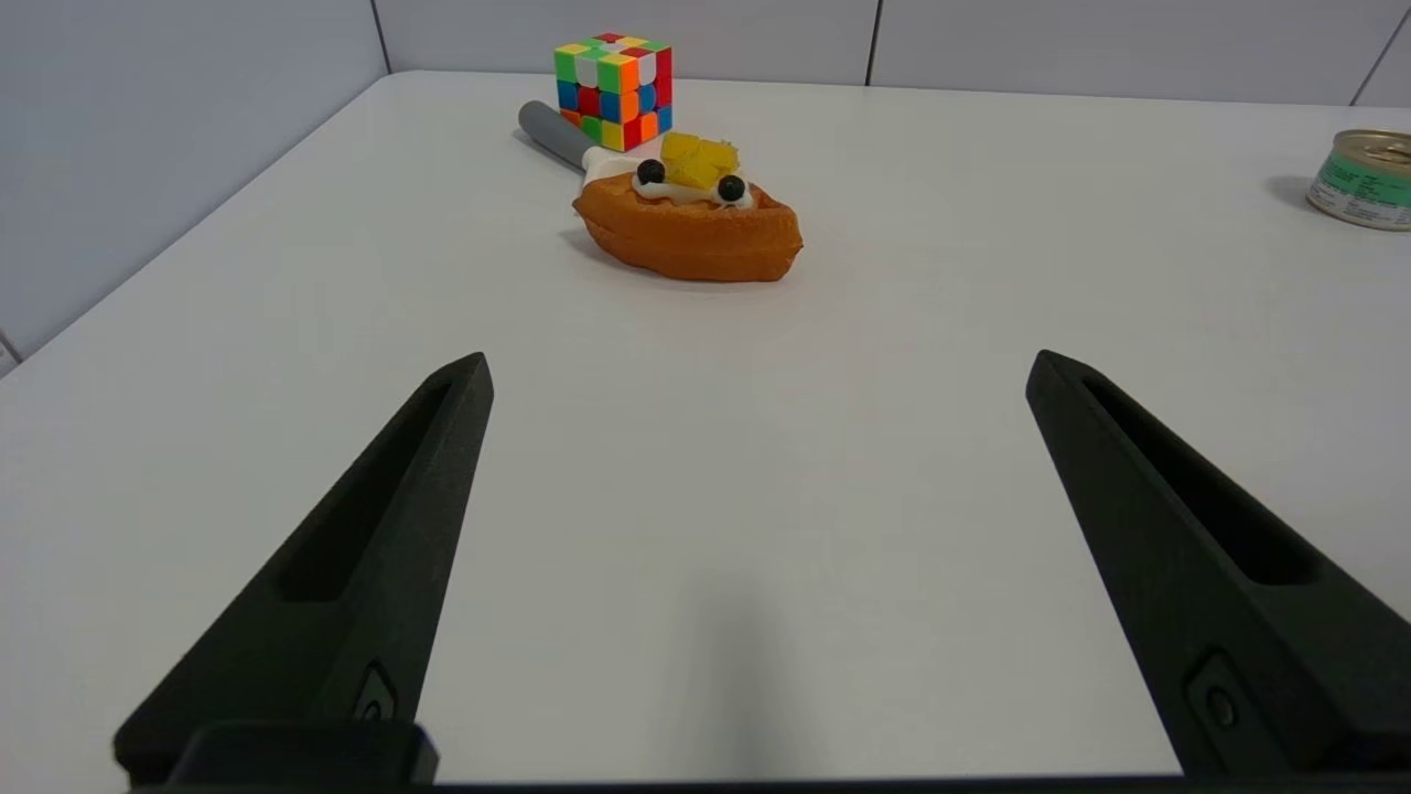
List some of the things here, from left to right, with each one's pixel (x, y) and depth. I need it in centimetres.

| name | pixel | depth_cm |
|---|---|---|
| gray handled spatula | [547, 127] | 45.7 |
| rubik's cube | [617, 88] | 44.4 |

